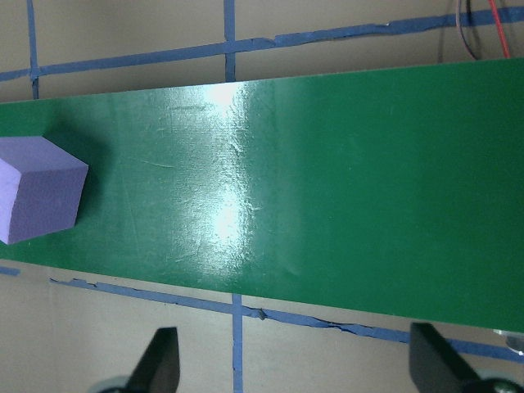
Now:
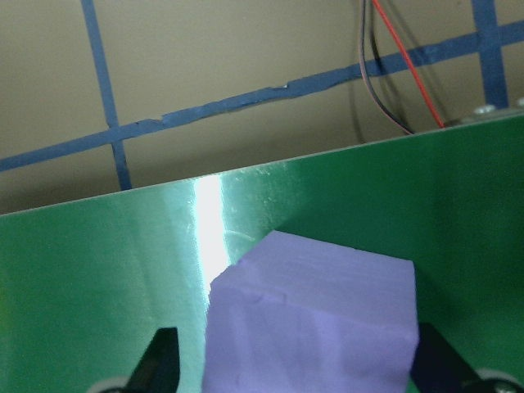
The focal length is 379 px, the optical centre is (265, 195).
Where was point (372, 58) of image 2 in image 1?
[464, 11]
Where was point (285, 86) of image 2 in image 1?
[387, 24]
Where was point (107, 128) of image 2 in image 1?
[224, 41]
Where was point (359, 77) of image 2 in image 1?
[451, 25]
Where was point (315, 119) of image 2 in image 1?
[406, 55]
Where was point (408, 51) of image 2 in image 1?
[497, 9]
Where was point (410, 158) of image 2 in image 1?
[494, 76]
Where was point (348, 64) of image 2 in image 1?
[444, 13]
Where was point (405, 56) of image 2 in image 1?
[495, 14]
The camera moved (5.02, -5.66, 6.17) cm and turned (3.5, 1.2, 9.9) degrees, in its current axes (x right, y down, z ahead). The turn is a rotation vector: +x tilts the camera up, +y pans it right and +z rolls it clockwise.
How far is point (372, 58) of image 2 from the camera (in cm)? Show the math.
In image 1: (464, 11)
Lens distortion: small
Without the rotation = (464, 11) rotated by (-3.5, -1.2, -9.9) degrees = (417, 11)
Parallax in y = 11 - 58 = -47 px
Pixels from centre = 11 - 195 = -184 px
Depth = (focal length * move down - pixels from centre * move ahead) / parallax = (379 * (-5.66) - (-184) * 6.17) / (-47) = (-2145.14 - (-1135.28)) / (-47) = -1009.86 / (-47) = 21.5 cm
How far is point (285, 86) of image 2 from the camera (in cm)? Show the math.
In image 1: (387, 24)
Lens distortion: small
Without the rotation = (387, 24) rotated by (-3.5, -1.2, -9.9) degrees = (347, 35)
Parallax in x = 347 - 285 = 62 px
Pixels from centre = 347 - 265 = 82 px
Depth = (focal length * move right - pixels from centre * move ahead) / parallax = (379 * 5.02 - 82 * 6.17) / 62 = (1902.58 - 505.94) / 62 = 1396.64 / 62 = 22.5 cm
